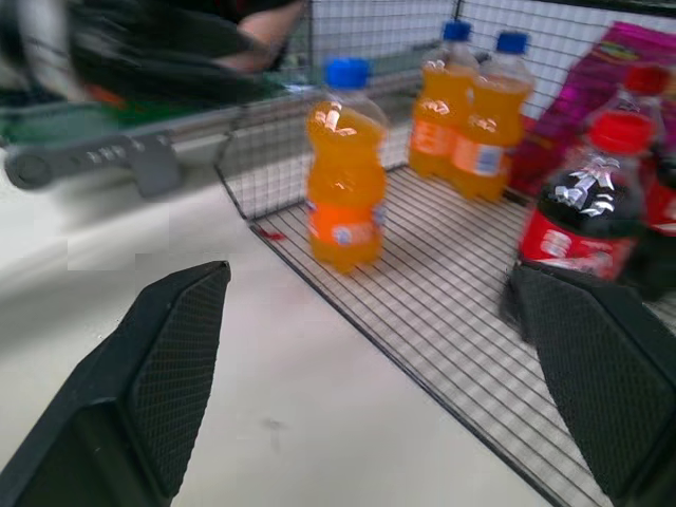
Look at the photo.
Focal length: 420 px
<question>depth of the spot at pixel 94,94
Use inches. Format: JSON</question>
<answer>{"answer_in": 9.0}</answer>
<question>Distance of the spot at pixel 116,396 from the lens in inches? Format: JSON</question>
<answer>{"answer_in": 2.2}</answer>
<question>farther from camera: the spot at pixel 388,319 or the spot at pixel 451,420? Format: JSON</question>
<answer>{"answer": "spot at pixel 388,319"}</answer>
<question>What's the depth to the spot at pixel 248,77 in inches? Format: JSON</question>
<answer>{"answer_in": 9.4}</answer>
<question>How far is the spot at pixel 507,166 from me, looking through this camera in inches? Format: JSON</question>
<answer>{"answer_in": 16.9}</answer>
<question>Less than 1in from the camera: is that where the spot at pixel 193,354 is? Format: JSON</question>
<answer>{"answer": false}</answer>
